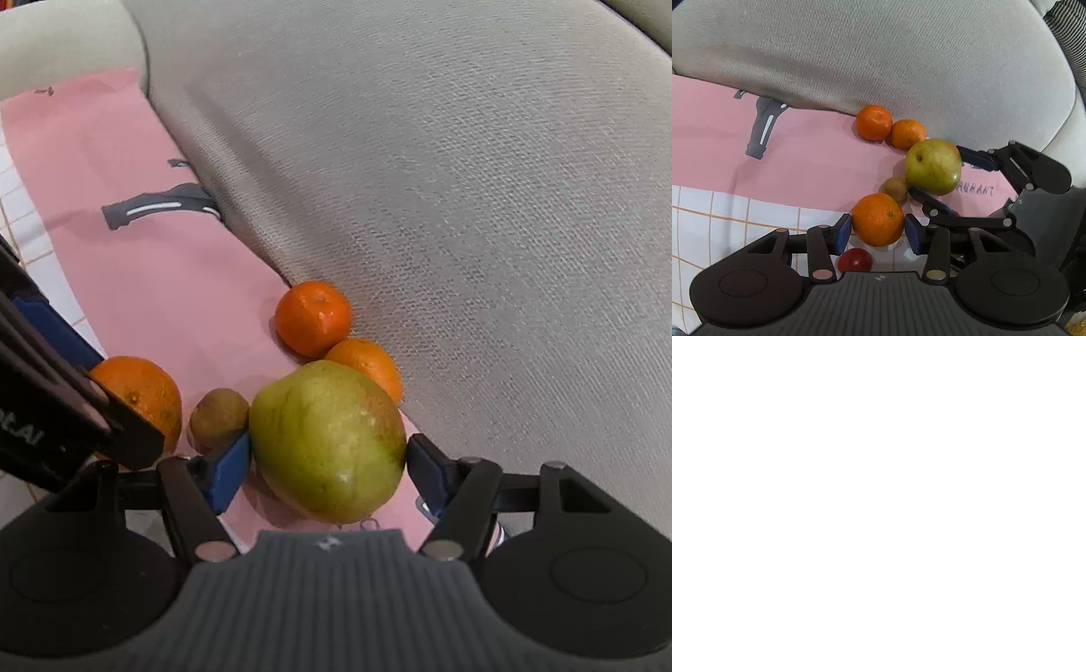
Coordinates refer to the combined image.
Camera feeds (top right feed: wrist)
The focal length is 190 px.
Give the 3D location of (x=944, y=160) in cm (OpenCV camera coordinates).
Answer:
(6.1, -1.2, 17.7)

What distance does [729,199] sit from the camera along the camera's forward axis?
11.8 centimetres

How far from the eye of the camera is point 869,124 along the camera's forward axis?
20.8 cm

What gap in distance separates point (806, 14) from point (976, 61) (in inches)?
7.64

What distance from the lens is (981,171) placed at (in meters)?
0.297

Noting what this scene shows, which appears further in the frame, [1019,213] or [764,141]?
[764,141]

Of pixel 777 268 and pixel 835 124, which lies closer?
pixel 777 268

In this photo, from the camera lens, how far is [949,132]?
273mm

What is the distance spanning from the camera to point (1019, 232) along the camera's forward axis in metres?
0.117

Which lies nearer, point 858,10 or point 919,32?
point 858,10

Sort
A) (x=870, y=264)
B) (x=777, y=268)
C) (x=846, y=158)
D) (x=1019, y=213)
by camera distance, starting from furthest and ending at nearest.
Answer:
(x=846, y=158) > (x=870, y=264) > (x=1019, y=213) > (x=777, y=268)

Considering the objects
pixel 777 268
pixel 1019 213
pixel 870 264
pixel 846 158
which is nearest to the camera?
pixel 777 268

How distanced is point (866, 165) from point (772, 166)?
99mm

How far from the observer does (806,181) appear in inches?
6.71

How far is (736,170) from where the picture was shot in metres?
0.130

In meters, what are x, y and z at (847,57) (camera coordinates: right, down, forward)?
(-0.034, -0.118, 0.171)

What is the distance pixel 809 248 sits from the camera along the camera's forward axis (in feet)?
0.253

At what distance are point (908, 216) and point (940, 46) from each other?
177mm

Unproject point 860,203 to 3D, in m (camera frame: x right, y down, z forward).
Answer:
(-0.016, 0.024, 0.147)

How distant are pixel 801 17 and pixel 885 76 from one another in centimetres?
11.2

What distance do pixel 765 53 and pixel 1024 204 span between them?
286 millimetres

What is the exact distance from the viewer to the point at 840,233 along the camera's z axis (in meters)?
0.104

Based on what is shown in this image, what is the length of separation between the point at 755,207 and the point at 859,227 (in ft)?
0.289
